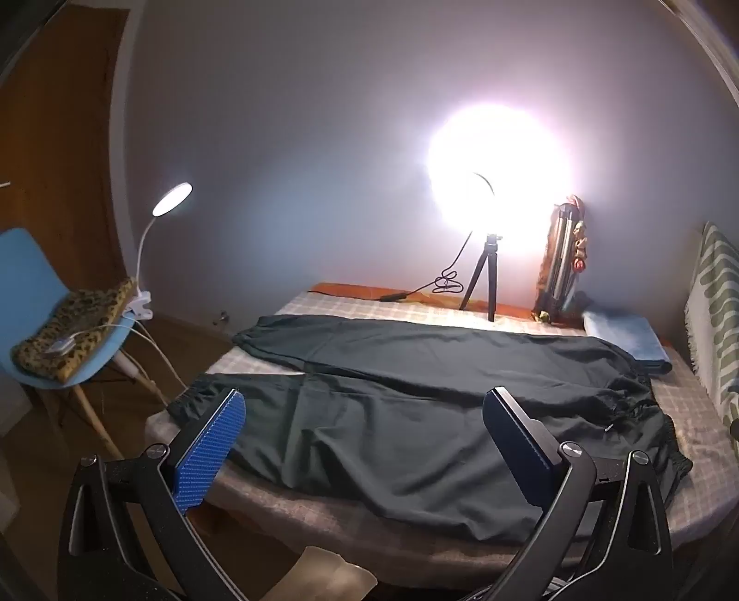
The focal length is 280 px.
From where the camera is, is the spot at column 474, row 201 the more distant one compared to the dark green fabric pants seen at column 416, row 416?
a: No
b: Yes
b
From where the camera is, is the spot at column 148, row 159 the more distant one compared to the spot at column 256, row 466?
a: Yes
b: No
a
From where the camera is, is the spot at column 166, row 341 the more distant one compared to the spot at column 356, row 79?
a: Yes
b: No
a
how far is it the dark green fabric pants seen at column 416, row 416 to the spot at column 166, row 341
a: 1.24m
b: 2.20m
a
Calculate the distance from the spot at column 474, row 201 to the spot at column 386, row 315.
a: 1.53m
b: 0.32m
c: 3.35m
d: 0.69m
b
